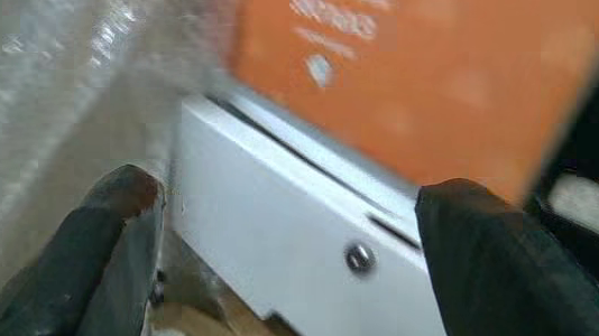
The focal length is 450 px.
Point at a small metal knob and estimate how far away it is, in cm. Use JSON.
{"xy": [358, 258], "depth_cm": 26.9}
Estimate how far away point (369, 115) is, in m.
0.265
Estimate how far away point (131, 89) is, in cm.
30.6
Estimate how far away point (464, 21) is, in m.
0.211
